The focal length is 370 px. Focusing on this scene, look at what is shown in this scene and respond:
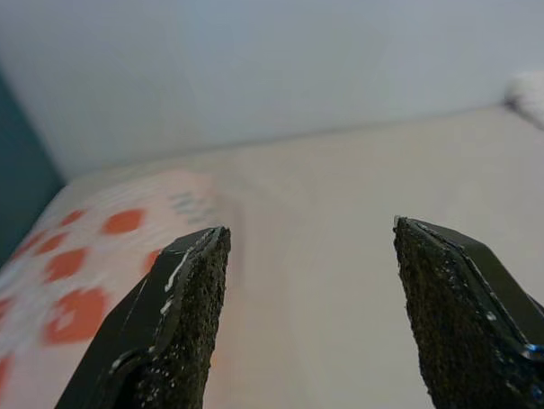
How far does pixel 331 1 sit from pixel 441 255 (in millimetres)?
900

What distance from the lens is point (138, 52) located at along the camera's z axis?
85.5cm

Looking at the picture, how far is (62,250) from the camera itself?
49.1 cm

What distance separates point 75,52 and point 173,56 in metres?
0.22

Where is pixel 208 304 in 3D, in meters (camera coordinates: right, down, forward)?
(-0.015, 0.023, 0.087)

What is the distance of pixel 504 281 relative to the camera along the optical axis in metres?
0.07

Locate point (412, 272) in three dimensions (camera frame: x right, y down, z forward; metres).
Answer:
(0.037, 0.018, 0.096)

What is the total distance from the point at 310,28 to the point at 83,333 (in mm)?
783

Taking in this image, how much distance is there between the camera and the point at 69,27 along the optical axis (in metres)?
0.82

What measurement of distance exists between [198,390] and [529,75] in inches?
47.99

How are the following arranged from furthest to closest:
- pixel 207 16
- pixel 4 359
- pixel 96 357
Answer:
pixel 207 16 → pixel 4 359 → pixel 96 357

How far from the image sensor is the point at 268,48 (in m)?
0.88

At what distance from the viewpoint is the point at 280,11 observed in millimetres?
839

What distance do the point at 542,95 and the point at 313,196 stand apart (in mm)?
686

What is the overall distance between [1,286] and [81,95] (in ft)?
1.89

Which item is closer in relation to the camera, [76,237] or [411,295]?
[411,295]

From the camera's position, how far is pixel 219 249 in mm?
100

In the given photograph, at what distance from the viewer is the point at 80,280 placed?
433mm

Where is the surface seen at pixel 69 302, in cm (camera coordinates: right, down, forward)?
(-22.2, 10.7, 40.9)

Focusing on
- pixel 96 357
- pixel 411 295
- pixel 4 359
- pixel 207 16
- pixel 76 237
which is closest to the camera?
pixel 96 357

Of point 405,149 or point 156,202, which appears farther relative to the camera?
point 405,149

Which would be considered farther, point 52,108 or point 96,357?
point 52,108

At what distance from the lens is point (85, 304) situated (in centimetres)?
40.4
